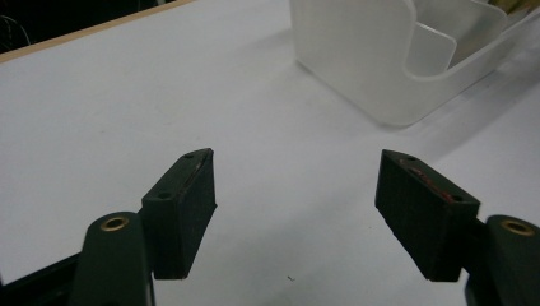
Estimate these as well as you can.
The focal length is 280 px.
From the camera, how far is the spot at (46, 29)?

144.3 cm.

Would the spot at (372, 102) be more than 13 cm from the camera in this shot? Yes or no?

Yes.

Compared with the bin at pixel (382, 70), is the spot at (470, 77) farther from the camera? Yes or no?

Yes.

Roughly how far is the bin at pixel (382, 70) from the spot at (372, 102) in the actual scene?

3.1 cm.

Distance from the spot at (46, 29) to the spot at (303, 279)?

190.2 cm.

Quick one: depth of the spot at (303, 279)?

14.0 cm.

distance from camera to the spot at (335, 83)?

22.8 cm.

